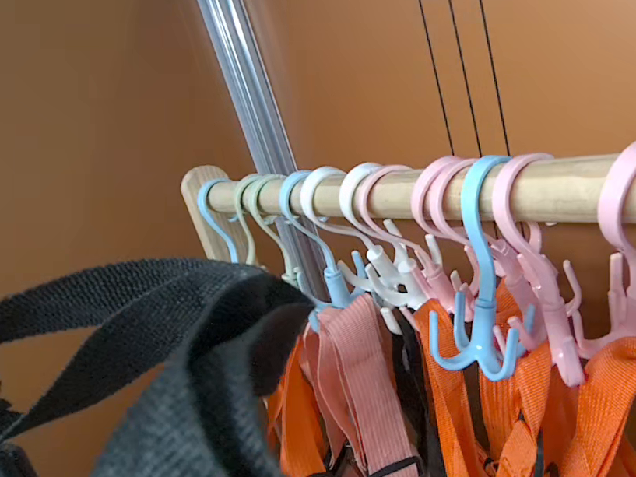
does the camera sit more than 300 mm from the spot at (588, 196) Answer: no
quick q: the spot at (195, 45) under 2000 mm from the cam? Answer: yes
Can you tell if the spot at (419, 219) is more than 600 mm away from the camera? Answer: no
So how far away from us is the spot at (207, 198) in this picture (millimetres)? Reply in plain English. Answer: It's roughly 555 mm from the lens.
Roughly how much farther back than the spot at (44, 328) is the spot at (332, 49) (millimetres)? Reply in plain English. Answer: The gap is 470 mm.
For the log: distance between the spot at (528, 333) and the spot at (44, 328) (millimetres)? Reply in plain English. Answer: They're about 209 mm apart.
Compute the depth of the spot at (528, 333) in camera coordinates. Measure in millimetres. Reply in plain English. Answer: Its depth is about 261 mm.
